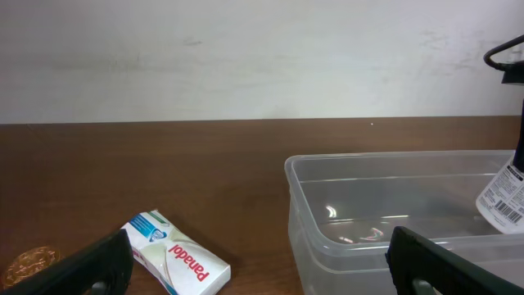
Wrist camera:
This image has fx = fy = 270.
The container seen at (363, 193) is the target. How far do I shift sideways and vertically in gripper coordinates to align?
124 millimeters to the right; 123 millimeters down
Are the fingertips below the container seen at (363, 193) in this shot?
yes
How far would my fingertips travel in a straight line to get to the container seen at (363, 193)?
265 millimeters
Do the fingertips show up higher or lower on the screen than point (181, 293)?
higher
